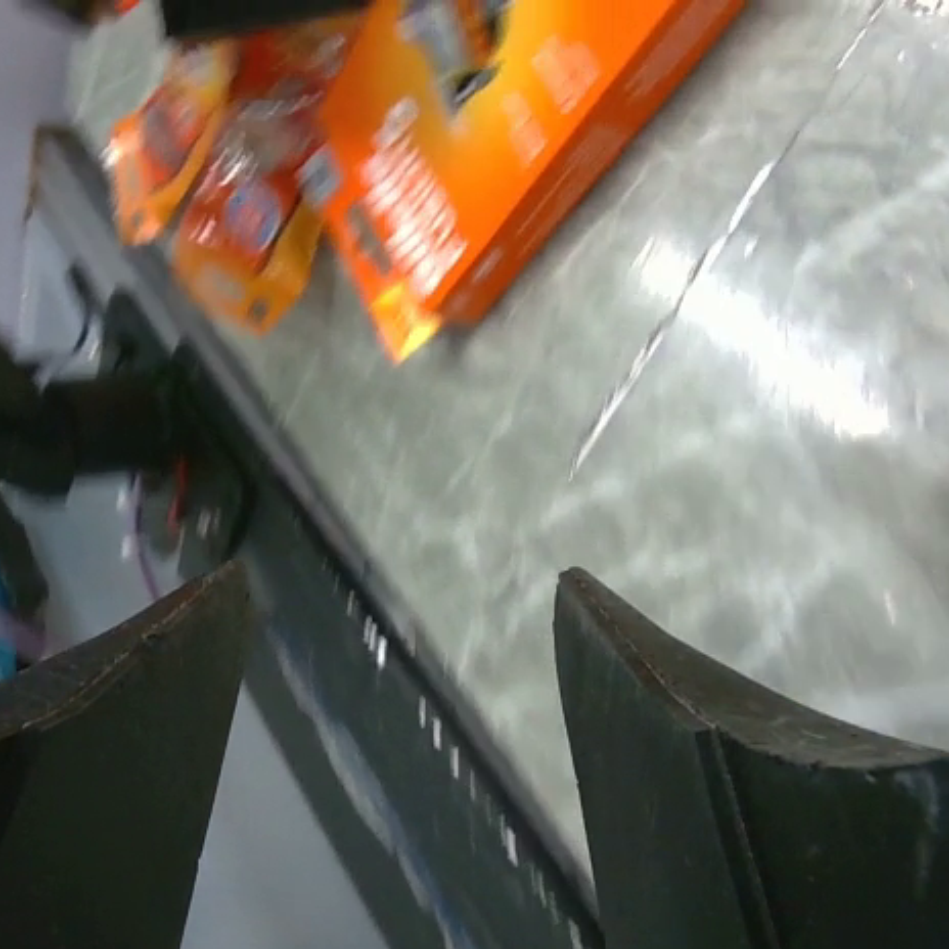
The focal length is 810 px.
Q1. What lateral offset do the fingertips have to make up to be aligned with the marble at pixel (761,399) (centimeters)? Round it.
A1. right 9

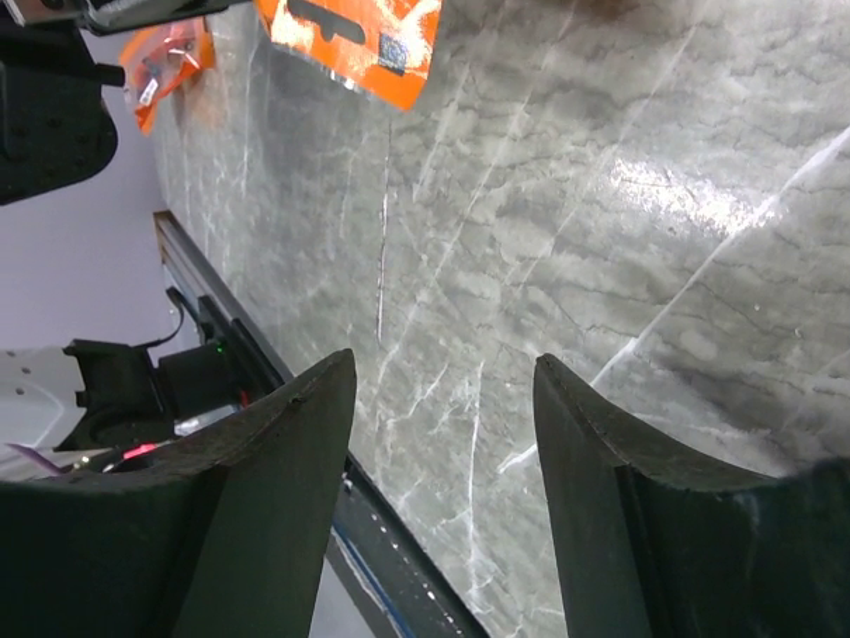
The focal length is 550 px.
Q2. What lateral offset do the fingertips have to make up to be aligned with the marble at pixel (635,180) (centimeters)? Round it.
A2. right 5

